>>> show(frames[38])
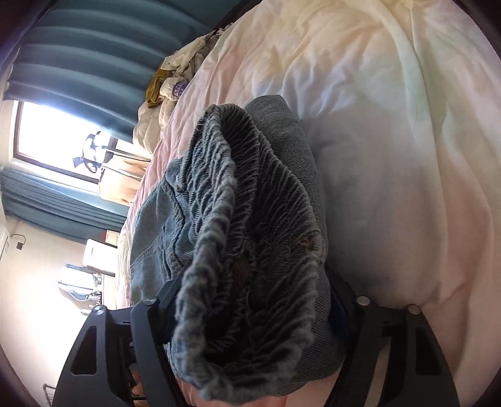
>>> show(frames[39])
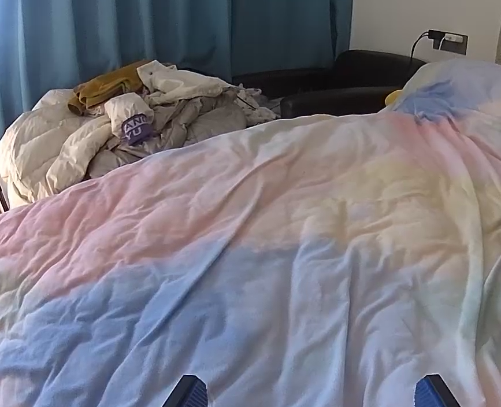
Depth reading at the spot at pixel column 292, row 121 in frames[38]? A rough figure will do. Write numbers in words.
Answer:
five inches
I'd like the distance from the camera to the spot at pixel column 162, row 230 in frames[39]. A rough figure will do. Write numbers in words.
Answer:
eighteen inches
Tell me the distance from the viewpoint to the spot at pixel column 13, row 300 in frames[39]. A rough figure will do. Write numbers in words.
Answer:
fourteen inches
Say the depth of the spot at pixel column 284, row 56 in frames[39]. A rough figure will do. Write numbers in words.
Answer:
sixty-six inches
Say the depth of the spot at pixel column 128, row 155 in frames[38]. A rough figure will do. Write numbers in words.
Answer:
forty-two inches
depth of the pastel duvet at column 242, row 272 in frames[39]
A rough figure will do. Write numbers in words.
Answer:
fifteen inches
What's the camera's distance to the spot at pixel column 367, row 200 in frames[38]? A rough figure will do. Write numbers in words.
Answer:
four inches
